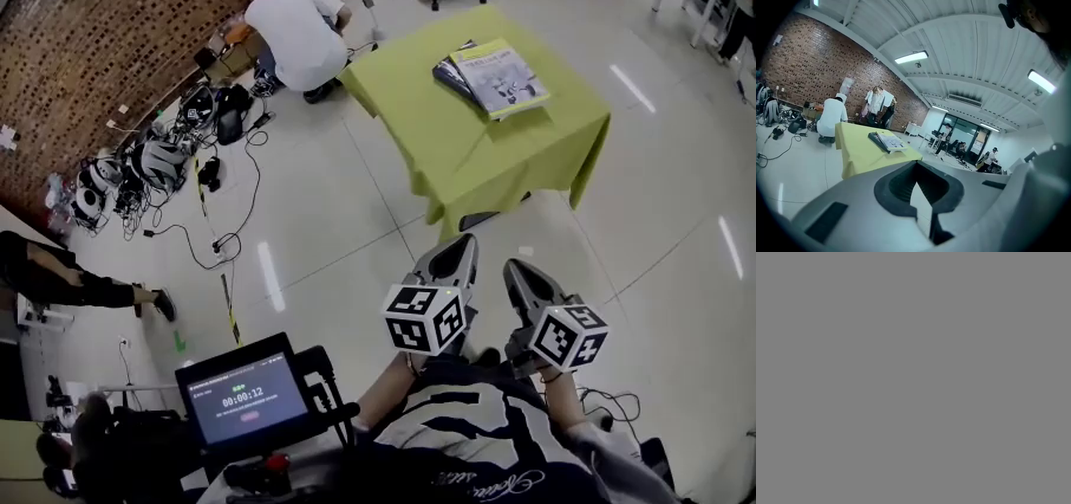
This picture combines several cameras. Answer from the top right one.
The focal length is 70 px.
how far away is the table near [862, 152] from the camera in this shot 0.36 metres
Give me the range from the camera to the stacked books near [886, 140]. 0.55 metres
The spot at pixel [945, 99] or the spot at pixel [971, 136]: which one is nearer the camera? The spot at pixel [945, 99]
At what distance from the camera does the spot at pixel [937, 105] appear? 5.36 metres
How far is the spot at pixel [872, 101] from where the picture was taken? 2.20 metres
Kindly provide the distance between the spot at pixel [903, 81] and the stacked books near [886, 140]. 3.50 metres
Let me know the depth of the spot at pixel [863, 83]. 2.05 metres
The spot at pixel [903, 81] is how far from the camera? 3.24 metres
